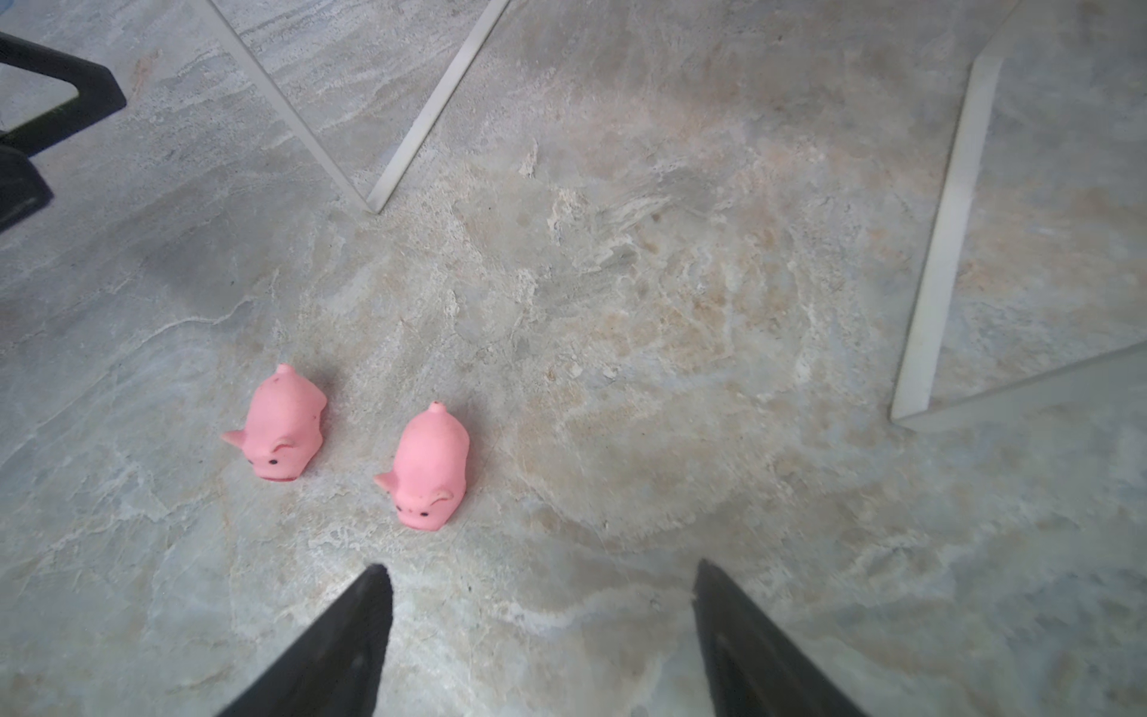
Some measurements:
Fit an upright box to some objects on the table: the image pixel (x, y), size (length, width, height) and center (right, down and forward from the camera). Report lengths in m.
- pink pig toy: [281, 434]; [0.041, 0.033, 0.026]; [-0.130, 0.031, 0.181] m

